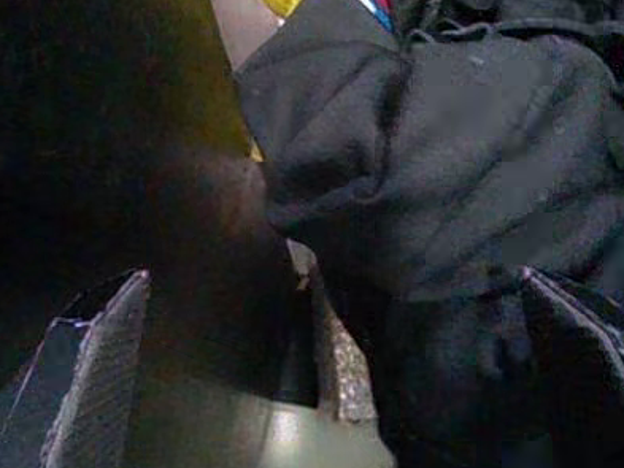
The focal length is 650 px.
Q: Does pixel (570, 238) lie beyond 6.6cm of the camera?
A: Yes
